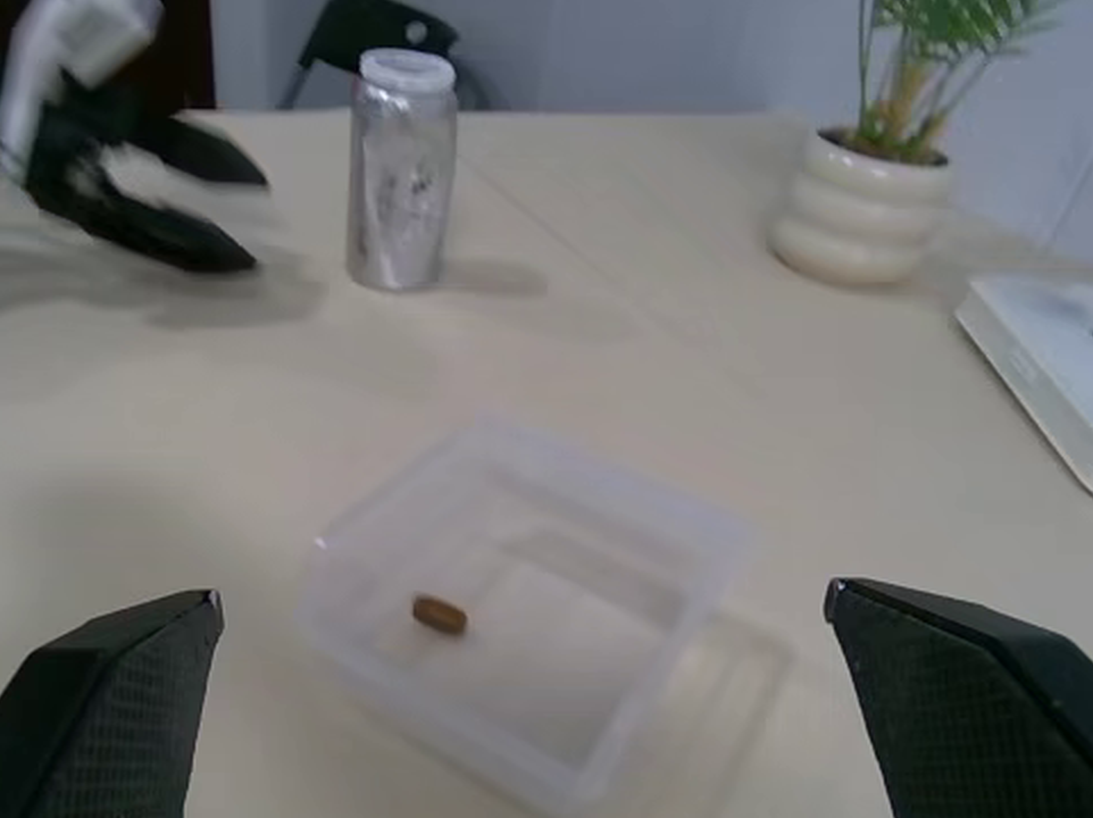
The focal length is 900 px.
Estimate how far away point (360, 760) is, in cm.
25.4
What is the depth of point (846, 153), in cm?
55.2
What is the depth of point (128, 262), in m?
0.473
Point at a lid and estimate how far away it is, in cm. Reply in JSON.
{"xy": [391, 69], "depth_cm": 43.5}
